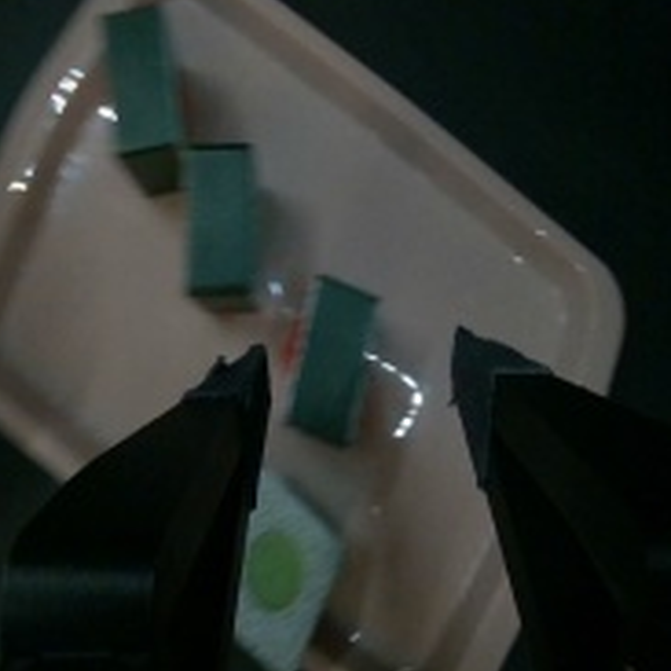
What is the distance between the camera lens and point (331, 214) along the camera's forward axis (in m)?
0.24

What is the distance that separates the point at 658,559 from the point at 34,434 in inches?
8.77

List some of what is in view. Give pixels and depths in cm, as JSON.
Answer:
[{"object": "pink tray", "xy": [416, 144], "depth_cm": 23.9}]

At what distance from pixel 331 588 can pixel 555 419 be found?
146mm

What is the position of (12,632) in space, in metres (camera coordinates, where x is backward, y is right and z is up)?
(-0.071, -0.040, -0.027)

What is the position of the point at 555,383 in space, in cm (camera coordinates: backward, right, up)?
(-11.1, 4.2, -0.7)

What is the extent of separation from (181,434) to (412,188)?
0.16 m

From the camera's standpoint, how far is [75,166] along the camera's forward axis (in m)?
0.24

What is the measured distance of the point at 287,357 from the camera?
9.16 inches

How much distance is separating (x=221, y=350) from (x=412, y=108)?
0.11 meters

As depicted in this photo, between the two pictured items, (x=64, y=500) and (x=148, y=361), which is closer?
(x=64, y=500)

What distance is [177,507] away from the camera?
80 mm

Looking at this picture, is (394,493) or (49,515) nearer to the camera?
(49,515)

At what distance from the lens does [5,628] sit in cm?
7.1

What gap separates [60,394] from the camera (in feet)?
0.75

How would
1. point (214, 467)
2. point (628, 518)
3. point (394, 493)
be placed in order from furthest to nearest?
point (394, 493)
point (214, 467)
point (628, 518)

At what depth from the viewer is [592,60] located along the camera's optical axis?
0.812 feet

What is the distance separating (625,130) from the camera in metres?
0.24
